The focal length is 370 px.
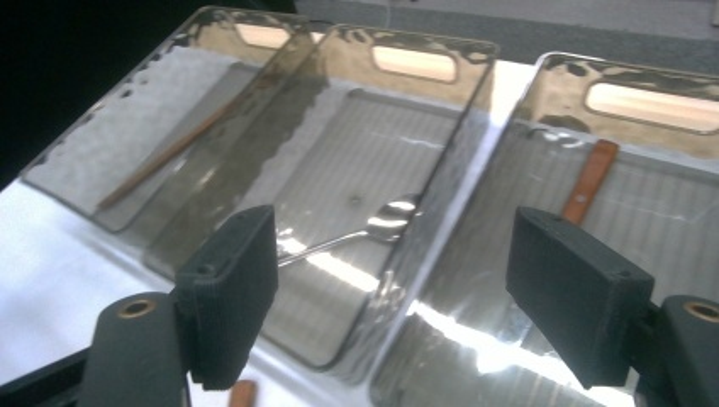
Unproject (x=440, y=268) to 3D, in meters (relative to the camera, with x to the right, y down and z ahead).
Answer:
(0.044, 0.036, 0.202)

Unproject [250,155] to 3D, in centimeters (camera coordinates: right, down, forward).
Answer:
(-9.2, -4.1, 31.1)

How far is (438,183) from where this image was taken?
0.24 m

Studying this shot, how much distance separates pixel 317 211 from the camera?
1.067 feet

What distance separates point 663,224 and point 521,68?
19.8 cm

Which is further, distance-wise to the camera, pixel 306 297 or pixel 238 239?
pixel 306 297

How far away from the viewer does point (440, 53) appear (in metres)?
0.31

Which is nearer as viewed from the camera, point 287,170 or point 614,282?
point 614,282

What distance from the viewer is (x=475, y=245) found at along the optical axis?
0.28m

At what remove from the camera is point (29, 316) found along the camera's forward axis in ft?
1.09

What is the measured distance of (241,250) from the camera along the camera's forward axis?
0.241 feet

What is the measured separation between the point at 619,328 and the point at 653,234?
9.59 inches

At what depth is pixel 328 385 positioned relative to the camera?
0.812 feet

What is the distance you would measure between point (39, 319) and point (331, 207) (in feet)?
0.92

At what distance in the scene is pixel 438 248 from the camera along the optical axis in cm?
28.2

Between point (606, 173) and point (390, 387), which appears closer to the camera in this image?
point (390, 387)

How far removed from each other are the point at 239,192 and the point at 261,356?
13.0cm
